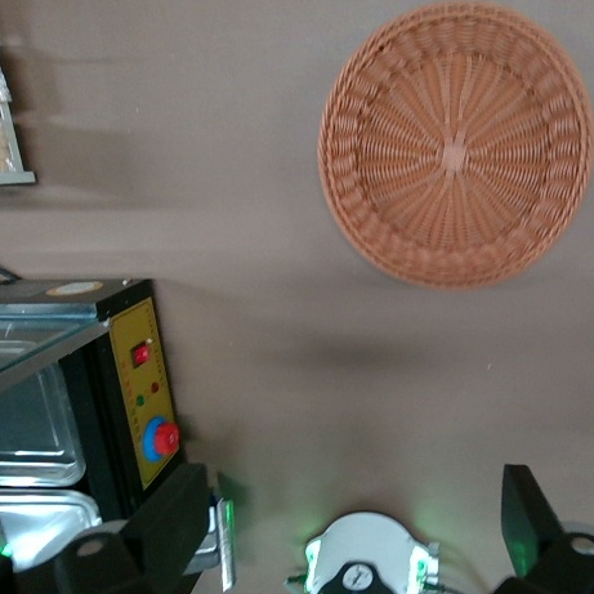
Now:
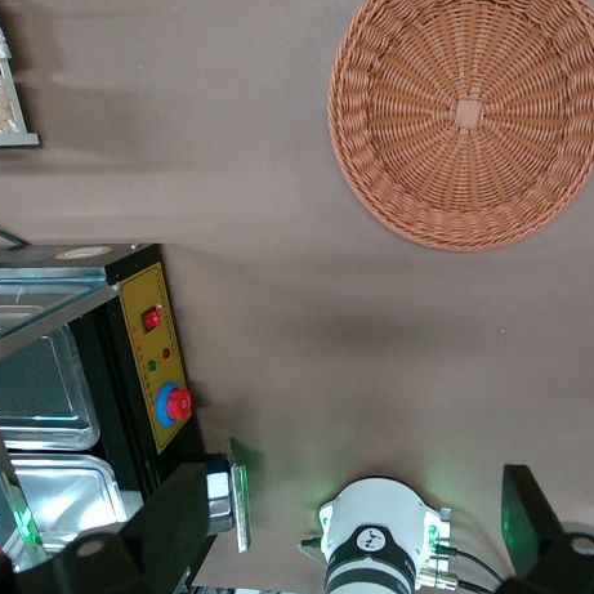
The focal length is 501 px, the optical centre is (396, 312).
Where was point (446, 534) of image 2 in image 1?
[434, 569]
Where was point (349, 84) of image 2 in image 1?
[339, 129]
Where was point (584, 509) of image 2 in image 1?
hidden
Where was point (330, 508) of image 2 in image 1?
[317, 543]
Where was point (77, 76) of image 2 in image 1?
[76, 118]
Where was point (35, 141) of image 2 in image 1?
[31, 179]
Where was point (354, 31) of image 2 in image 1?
[344, 80]
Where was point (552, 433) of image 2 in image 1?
[539, 468]
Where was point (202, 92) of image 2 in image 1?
[197, 134]
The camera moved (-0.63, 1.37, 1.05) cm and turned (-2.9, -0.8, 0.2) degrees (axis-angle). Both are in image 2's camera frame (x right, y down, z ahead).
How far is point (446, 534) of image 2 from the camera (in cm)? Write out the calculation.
In image 1: (434, 569)
Lens distortion: small
With the camera's turn undone = (434, 569) rotated by (2.9, 0.8, -0.2) degrees = (441, 538)
Shift in x = 441 - 446 = -5 px, too small to triangulate
Depth by eye: about 77.5 cm
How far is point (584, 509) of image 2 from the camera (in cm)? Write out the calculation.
In image 1: hidden, so can't triangulate
Depth by eye: about 74.6 cm
